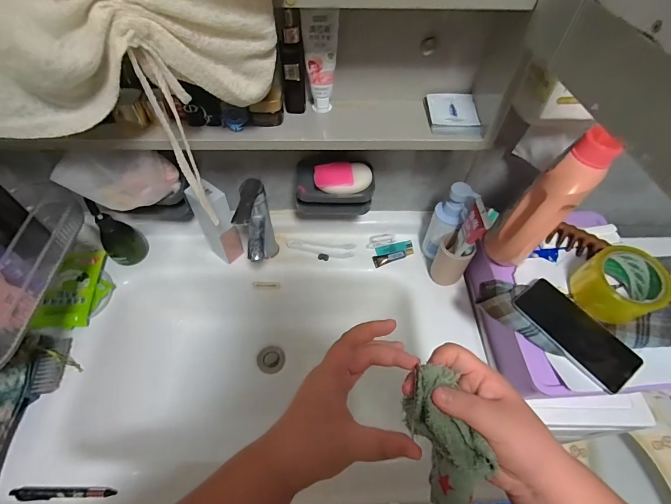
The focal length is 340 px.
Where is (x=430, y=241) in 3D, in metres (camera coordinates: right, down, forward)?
(0.184, -0.021, 0.662)

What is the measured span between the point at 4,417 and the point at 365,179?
2.074ft

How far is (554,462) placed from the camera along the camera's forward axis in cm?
24.5

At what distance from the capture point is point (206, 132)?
0.449 metres

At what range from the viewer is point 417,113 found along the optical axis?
519 millimetres

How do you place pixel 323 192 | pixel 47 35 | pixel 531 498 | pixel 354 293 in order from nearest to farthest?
pixel 531 498 → pixel 47 35 → pixel 323 192 → pixel 354 293

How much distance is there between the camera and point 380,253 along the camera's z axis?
0.708 meters

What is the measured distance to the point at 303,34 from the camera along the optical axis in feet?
1.334

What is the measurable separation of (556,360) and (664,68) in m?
0.389

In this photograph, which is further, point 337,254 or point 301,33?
point 337,254

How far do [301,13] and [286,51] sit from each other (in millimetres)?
44

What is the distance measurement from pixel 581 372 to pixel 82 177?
0.755 m

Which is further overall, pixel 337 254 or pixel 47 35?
pixel 337 254

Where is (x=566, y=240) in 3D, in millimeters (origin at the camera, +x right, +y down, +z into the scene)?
(397, -20, 584)

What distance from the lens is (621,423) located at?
1.820ft

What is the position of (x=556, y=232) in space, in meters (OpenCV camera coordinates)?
(0.384, -0.033, 0.592)

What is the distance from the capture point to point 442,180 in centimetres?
65.0

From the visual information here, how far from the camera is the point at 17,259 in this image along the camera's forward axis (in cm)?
43.1

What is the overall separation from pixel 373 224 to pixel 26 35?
1.904ft

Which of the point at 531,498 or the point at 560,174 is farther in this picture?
the point at 560,174

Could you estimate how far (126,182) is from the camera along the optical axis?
0.518m

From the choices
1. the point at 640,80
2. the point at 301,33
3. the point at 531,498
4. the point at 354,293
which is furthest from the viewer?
the point at 354,293

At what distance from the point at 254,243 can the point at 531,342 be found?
1.457ft
